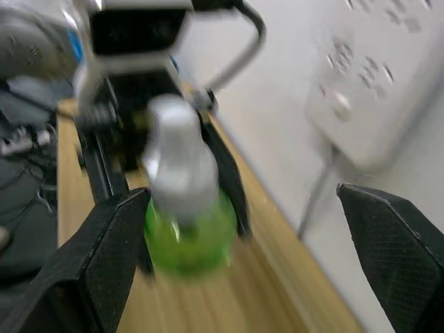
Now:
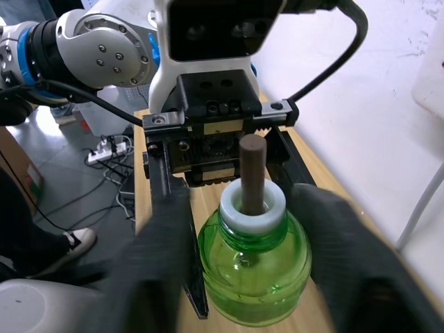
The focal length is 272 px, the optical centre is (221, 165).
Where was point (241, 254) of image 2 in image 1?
moved
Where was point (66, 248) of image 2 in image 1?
out of view
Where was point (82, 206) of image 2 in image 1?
out of view
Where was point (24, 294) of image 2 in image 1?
out of view
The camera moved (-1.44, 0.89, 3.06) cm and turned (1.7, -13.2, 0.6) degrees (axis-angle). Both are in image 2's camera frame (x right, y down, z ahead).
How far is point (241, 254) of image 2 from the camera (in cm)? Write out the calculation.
Match in image 1: it moved, so can't triangulate
Estimated depth ≈ 8.9 cm
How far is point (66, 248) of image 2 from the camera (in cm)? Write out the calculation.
Match in image 1: out of view, so can't triangulate
Estimated depth ≈ 96.2 cm
